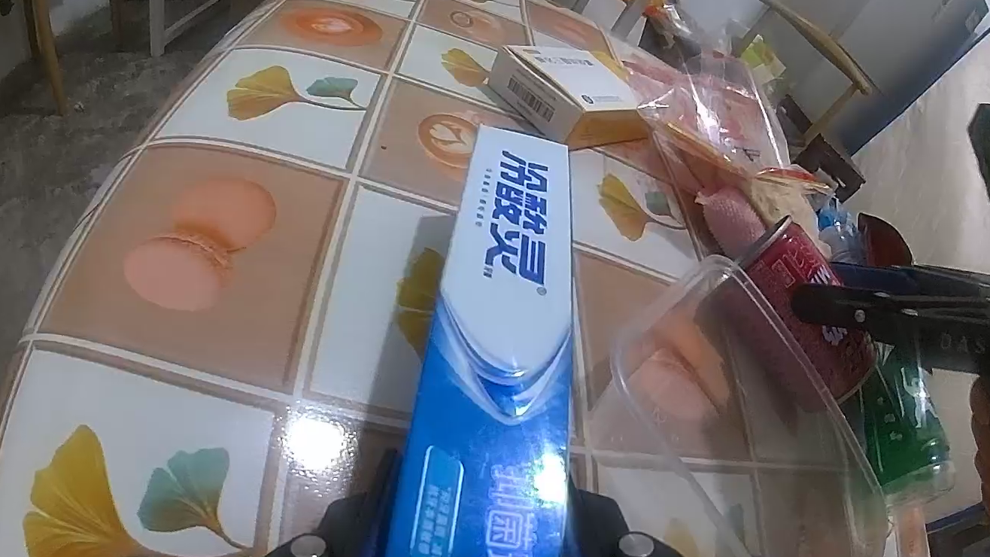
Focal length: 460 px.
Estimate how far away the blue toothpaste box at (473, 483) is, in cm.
9.0
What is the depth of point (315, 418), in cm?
12.4
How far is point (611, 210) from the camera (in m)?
0.234
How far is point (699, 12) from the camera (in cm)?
153.2
